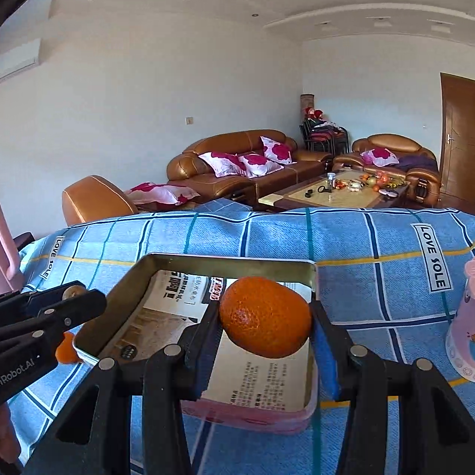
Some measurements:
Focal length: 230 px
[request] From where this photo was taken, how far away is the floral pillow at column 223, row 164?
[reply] About 2116 mm
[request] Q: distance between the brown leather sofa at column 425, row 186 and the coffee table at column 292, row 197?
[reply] About 2045 mm
